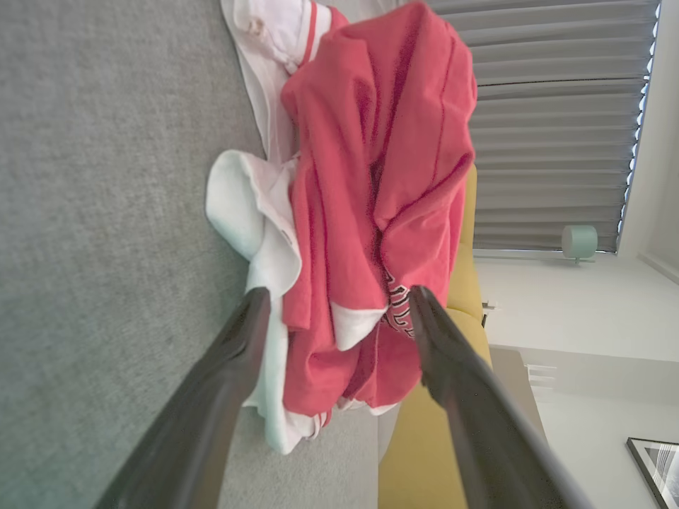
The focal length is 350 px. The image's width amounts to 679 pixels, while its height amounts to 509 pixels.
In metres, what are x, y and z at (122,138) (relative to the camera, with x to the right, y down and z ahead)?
(-0.071, -0.038, 0.112)

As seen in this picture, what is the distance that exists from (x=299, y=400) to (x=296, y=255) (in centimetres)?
7.4

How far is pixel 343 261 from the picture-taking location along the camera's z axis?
0.16m

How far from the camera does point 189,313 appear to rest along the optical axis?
0.14 metres

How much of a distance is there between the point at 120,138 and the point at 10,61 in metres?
0.03

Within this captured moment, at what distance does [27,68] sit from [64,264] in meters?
0.05

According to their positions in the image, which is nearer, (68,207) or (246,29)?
(68,207)

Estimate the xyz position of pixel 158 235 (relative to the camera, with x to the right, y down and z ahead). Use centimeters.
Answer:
(-6.6, -0.7, 12.6)

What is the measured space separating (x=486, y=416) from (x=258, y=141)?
0.544ft

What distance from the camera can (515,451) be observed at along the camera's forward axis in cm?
6.0

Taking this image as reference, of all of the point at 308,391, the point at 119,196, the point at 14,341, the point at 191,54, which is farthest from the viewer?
the point at 308,391

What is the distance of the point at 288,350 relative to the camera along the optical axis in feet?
0.54

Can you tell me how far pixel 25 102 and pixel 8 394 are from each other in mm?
75

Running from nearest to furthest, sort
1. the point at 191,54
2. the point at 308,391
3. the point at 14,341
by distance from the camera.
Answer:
1. the point at 14,341
2. the point at 191,54
3. the point at 308,391

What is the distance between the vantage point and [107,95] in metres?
0.11

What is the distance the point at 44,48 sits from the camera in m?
0.09

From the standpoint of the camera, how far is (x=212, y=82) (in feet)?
0.50

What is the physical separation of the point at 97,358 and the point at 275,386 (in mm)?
75

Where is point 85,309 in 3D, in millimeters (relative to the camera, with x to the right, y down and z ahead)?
(-77, 17, 102)

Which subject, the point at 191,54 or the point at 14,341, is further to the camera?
the point at 191,54

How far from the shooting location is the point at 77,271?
0.10 m

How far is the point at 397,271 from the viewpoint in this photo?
0.16 metres

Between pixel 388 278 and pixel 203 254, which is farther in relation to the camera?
pixel 388 278
